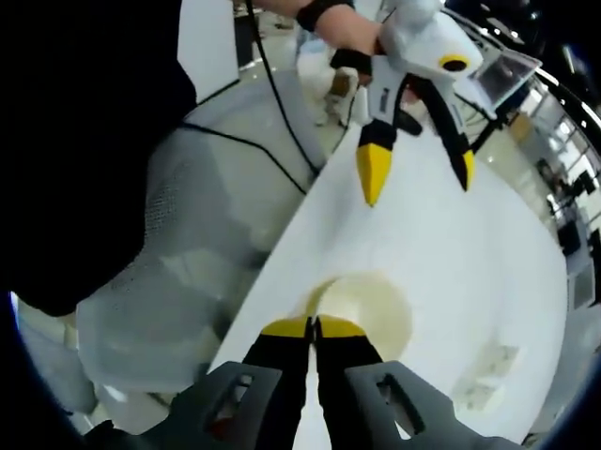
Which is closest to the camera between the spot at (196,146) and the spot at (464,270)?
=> spot at (196,146)
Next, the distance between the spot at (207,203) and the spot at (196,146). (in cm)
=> 6.5
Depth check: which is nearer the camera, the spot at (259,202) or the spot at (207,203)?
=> spot at (207,203)
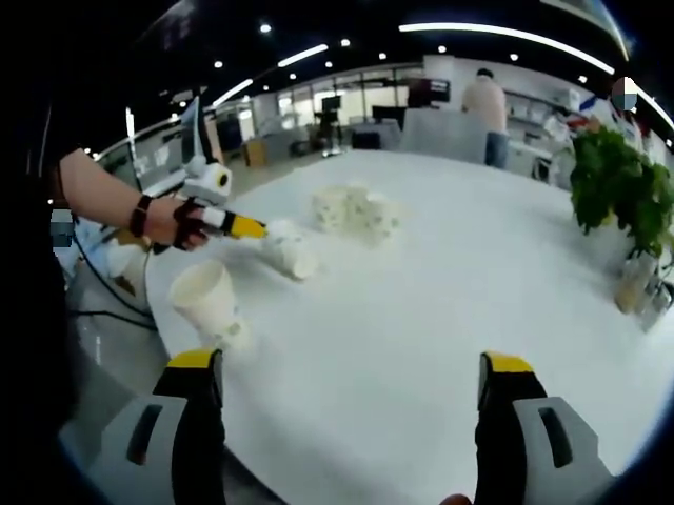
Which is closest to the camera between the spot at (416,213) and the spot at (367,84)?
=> spot at (416,213)
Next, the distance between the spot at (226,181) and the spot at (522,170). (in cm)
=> 287.4
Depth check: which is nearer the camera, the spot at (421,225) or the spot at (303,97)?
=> spot at (421,225)
